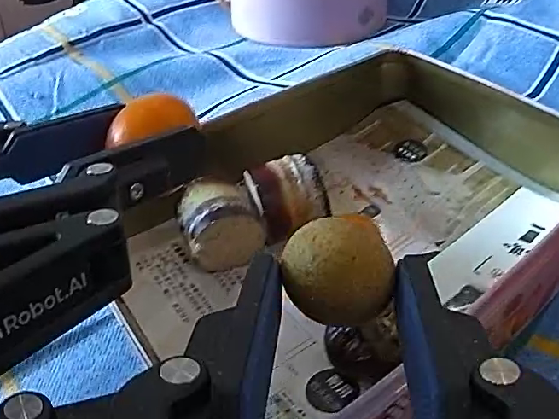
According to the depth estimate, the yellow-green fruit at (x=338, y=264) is 11.2 cm from the camera.
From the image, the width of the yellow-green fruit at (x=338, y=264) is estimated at 2.5 cm.
